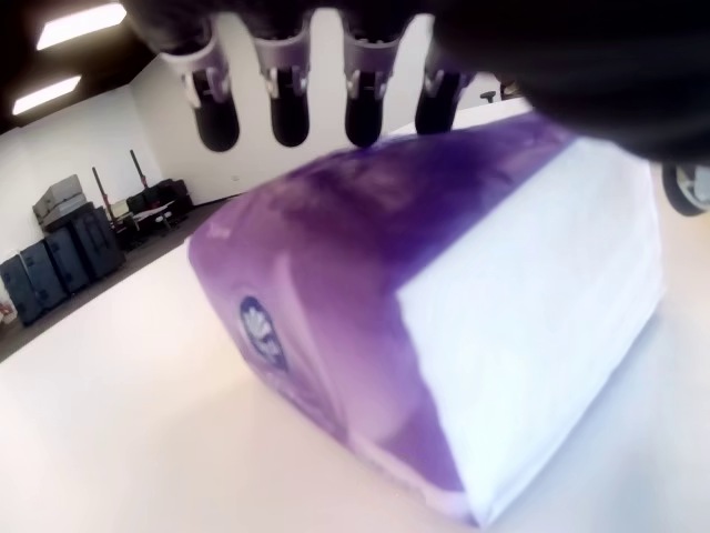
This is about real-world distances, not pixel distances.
What's the length of the vector from pixel <336, 458> to pixel <379, 485>? Answer in a sentence.
=> The actual distance between pixel <336, 458> and pixel <379, 485> is close to 0.8 inches.
Tell me how far into the scene pixel <257, 396> sits, measured from the camera. Answer in a sentence.
=> Seen from the camera, pixel <257, 396> lies at a depth of 7.3 inches.
In this picture, how far from the camera is pixel <379, 485>? Tell me briefly.
=> The z-distance from the camera to pixel <379, 485> is 4.7 inches.
distance camera pixel <336, 458>
Tell me briefly.
=> The z-distance from the camera to pixel <336, 458> is 5.4 inches.
